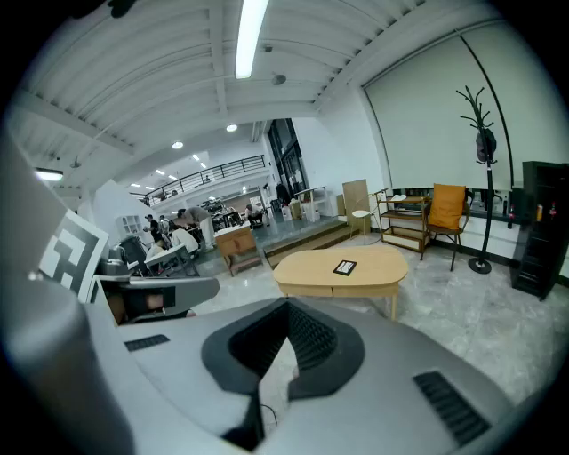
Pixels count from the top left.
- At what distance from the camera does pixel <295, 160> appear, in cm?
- 507.2 cm
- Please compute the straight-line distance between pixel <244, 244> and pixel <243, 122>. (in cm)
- 239.8 cm
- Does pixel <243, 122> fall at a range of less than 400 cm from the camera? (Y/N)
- Y
